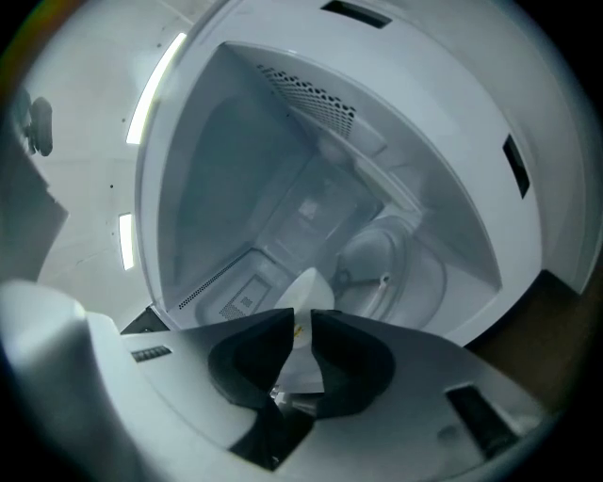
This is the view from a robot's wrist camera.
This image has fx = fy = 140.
Do you think the surface at (189, 300) or the surface at (186, 265) is closer to the camera?
It looks like the surface at (186, 265) is nearer.
Depth to the surface at (364, 238), please. Report lengths in centimeters.
About 21.6 cm.
Range to the surface at (196, 158), in centimeters?
Around 6.6 cm.
The surface at (283, 108) or the surface at (413, 247): which one is farther away from the camera?
The surface at (413, 247).
In this picture, how far from the camera is the surface at (342, 215), in centimeters?
That's 31.3 cm.
What is the distance between the surface at (342, 215) and the surface at (189, 300), measured point to point, in centimeters?
Just about 33.7 cm.
